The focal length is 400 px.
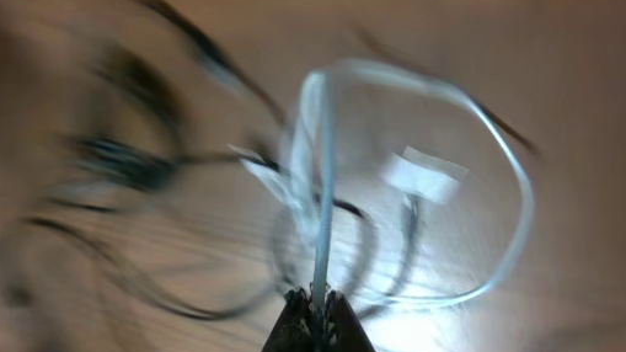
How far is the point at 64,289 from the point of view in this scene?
1.356 ft

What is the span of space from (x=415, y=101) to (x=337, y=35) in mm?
64

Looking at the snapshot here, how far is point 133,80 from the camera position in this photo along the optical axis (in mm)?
311

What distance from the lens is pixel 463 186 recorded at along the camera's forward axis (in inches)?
9.96

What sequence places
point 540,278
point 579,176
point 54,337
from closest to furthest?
point 579,176
point 540,278
point 54,337

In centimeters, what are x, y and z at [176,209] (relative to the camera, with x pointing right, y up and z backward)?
(-11.5, -2.9, -33.3)

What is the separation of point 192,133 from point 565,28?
0.819 feet

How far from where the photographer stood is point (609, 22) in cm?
20.7

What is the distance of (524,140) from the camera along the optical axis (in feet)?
0.770

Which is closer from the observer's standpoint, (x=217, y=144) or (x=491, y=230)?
(x=491, y=230)

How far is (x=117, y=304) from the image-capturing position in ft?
1.286

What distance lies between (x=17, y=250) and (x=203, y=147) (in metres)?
0.278

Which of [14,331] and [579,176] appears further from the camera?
[14,331]

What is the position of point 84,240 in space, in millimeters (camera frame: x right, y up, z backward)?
(-222, -63, -382)

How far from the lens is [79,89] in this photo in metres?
0.331

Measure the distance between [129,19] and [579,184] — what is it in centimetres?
32.3

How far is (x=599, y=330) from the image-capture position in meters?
0.250

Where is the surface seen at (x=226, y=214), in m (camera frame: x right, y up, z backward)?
(-0.069, -0.031, -0.318)

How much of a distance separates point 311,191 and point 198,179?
0.313ft

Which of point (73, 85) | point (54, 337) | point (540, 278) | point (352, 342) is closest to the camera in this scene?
point (352, 342)

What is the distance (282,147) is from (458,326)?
0.178 meters

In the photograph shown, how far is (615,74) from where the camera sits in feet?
0.694

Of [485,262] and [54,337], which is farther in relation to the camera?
[54,337]
